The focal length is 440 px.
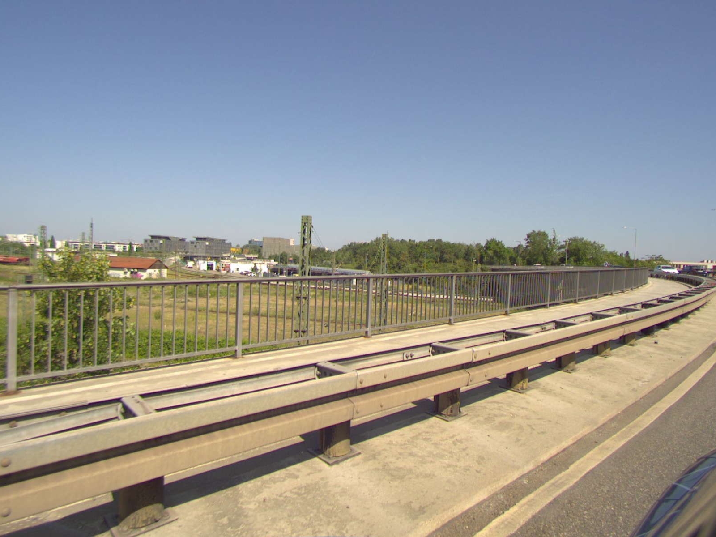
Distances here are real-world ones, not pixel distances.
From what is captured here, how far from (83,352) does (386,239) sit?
24.1 meters

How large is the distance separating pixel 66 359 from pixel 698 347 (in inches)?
792

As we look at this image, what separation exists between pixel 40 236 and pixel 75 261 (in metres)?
43.4

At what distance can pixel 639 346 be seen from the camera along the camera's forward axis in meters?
7.48

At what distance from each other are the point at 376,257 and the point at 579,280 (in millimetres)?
20022

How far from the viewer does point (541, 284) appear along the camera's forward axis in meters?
11.8

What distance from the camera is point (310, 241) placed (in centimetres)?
1952

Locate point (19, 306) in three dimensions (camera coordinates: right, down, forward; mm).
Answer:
(-3132, 340, 3927)

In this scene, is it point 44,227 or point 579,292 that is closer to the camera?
point 579,292

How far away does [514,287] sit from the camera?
35.1 feet

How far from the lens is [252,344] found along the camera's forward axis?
132 ft

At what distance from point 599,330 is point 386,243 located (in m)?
30.3

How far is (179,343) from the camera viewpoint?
3855 centimetres

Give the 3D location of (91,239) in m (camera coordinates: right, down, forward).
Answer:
(-27.47, -2.85, 44.01)

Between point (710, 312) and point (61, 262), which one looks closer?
point (710, 312)

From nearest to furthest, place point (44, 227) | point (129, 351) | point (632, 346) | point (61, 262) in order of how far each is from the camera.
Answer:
point (632, 346) < point (61, 262) < point (129, 351) < point (44, 227)

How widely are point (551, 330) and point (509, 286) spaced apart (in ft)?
15.7

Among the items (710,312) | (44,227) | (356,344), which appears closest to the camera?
(710,312)

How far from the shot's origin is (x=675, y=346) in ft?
25.3

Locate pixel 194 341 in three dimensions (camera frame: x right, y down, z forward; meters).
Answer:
(-14.68, 6.32, 39.16)

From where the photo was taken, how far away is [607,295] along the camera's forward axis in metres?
16.7

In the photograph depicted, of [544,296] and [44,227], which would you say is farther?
[44,227]

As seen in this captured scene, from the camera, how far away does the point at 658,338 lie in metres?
8.32
